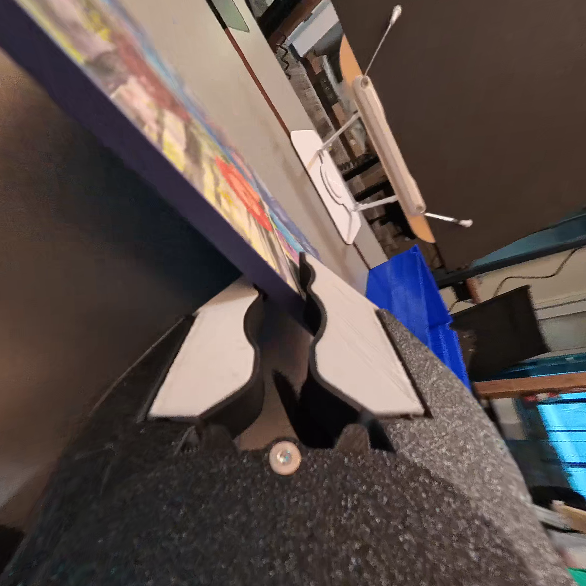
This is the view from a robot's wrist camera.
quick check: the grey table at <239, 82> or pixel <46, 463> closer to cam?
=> pixel <46, 463>
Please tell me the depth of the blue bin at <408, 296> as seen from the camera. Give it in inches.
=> 16 in
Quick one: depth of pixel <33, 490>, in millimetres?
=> 109 mm
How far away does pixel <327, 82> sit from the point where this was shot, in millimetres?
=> 3254 mm
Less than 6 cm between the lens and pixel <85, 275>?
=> no
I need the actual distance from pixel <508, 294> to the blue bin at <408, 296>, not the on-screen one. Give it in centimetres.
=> 117 cm
